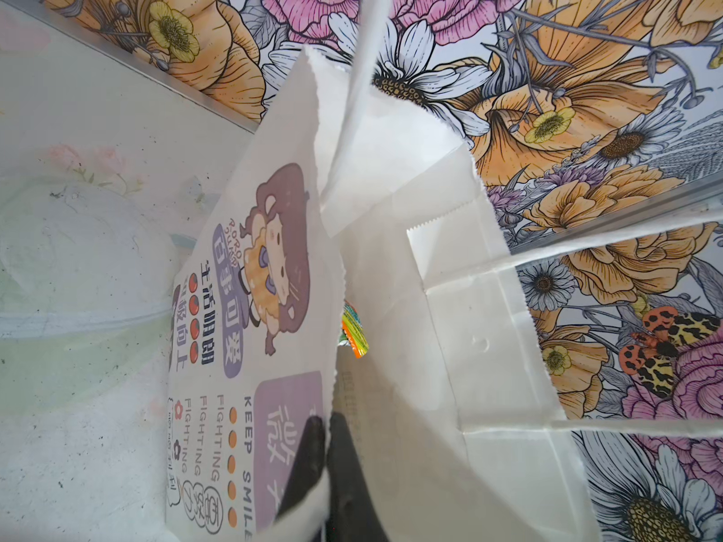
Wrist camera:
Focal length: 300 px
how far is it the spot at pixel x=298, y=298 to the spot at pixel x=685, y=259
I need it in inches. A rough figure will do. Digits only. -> 32
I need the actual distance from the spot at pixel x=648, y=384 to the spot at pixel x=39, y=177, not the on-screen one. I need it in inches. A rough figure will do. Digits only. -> 37
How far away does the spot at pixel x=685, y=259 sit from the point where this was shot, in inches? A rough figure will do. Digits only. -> 25
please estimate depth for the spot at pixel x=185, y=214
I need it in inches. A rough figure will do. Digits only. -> 13
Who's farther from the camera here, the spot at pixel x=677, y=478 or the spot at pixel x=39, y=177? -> spot at pixel x=677, y=478
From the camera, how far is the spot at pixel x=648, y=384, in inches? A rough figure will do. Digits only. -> 25
